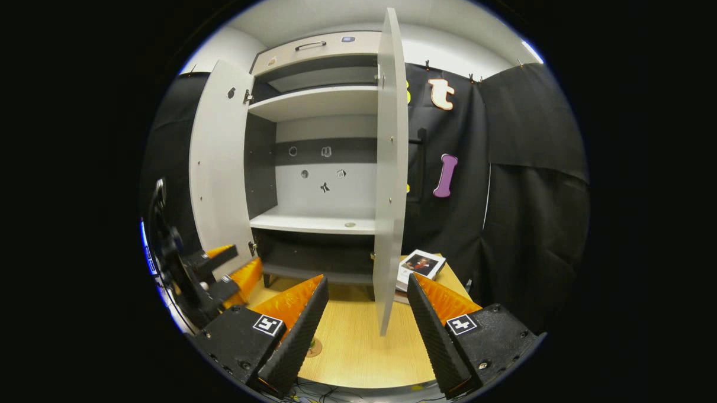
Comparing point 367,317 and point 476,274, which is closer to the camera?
point 367,317

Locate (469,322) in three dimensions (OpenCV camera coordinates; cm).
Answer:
(5.8, 6.9, 5.5)

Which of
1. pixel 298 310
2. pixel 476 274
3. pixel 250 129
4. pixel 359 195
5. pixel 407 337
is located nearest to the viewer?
pixel 298 310

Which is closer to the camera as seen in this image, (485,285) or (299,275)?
(299,275)

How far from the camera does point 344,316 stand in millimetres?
478

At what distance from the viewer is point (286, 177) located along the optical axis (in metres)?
0.72

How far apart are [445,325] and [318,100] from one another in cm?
60.4

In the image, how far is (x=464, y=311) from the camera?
7.3 cm

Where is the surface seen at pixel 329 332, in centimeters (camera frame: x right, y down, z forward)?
(-9.6, 45.3, 39.5)

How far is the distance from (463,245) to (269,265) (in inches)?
47.19

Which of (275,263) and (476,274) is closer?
(275,263)

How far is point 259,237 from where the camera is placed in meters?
0.58

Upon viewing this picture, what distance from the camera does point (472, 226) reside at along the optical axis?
1.04 m

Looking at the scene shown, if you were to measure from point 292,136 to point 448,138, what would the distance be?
2.887 ft

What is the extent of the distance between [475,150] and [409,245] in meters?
0.85

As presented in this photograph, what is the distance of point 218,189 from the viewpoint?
0.37m

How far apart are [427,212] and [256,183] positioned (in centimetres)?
92.9

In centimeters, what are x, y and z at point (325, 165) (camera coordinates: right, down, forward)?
(-13.3, -16.6, 69.9)

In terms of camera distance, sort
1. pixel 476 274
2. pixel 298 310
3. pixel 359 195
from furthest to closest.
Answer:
pixel 476 274 → pixel 359 195 → pixel 298 310

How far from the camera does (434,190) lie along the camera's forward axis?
1009 millimetres

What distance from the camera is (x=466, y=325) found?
0.176 feet

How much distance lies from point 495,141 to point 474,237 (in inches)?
31.23

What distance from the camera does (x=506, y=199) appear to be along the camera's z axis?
831 millimetres
